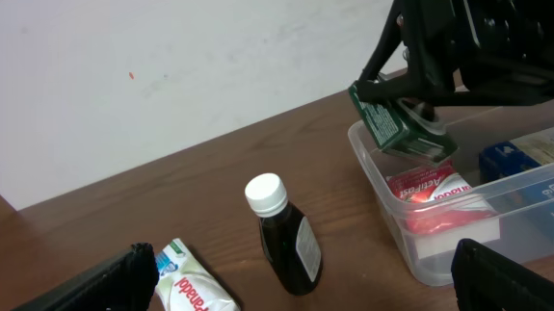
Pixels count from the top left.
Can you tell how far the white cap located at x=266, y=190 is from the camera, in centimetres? 23.8 cm.
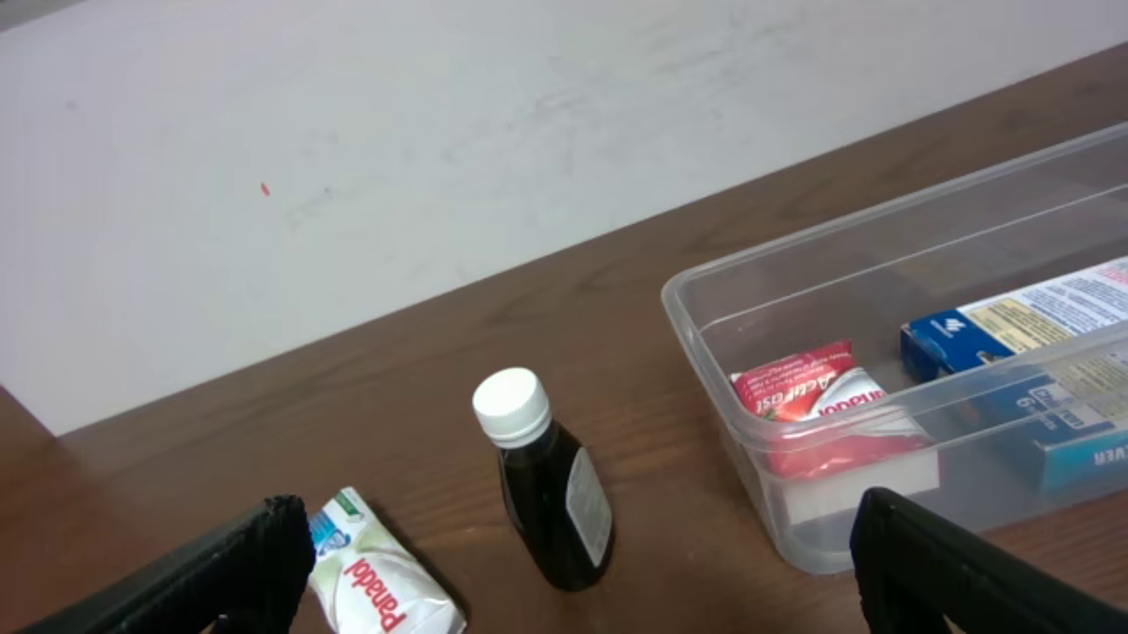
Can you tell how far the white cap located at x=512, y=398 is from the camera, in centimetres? 23.8 cm.
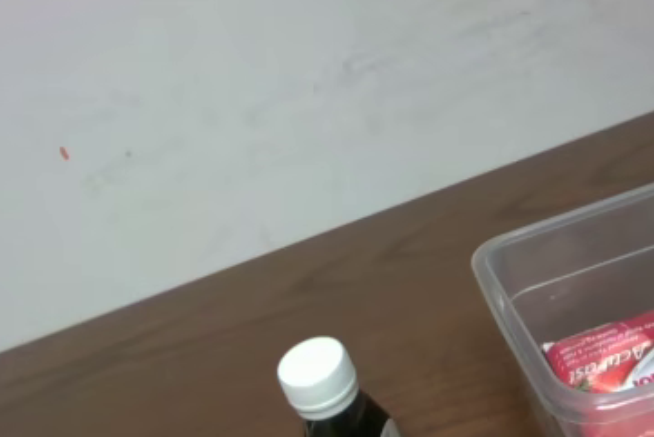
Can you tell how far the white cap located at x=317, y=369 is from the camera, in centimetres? 23.8 cm.
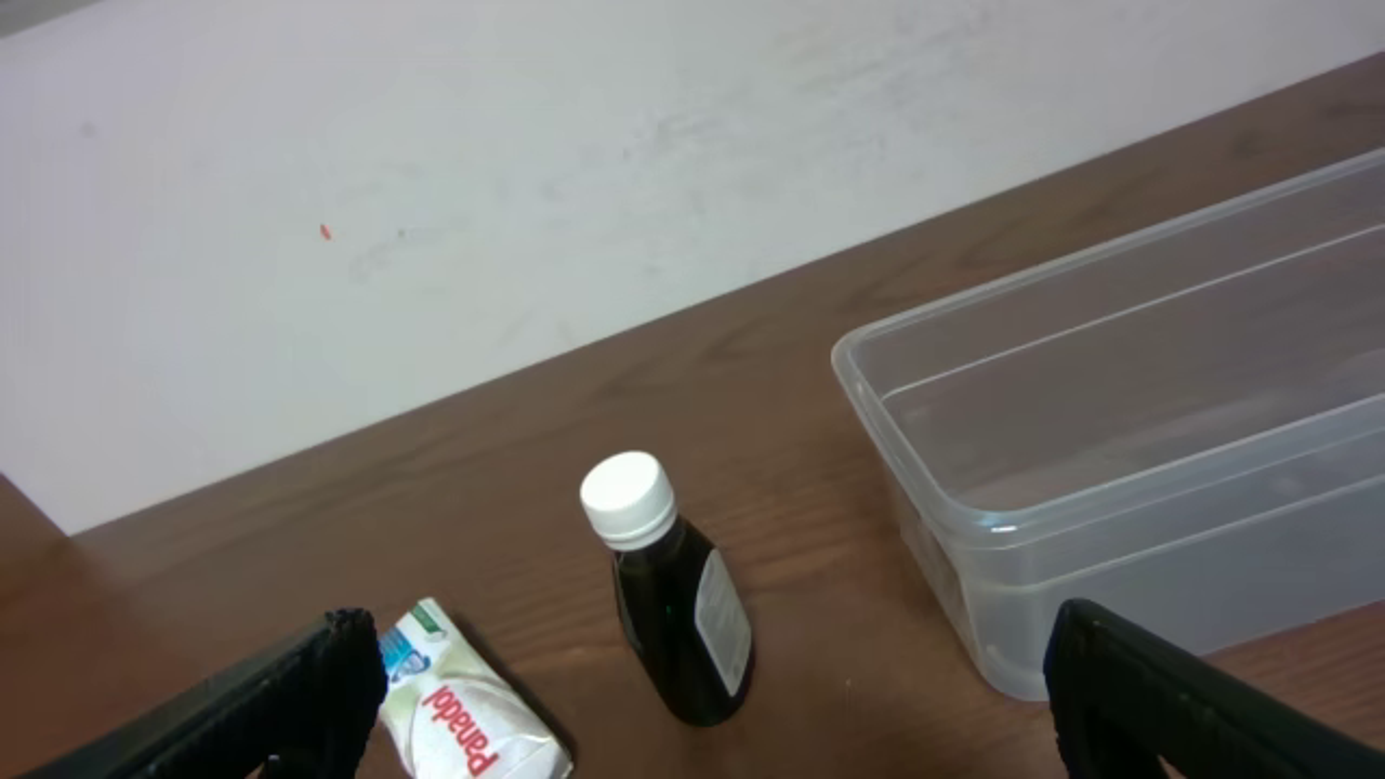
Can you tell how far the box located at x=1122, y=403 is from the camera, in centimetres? 33.6 cm.
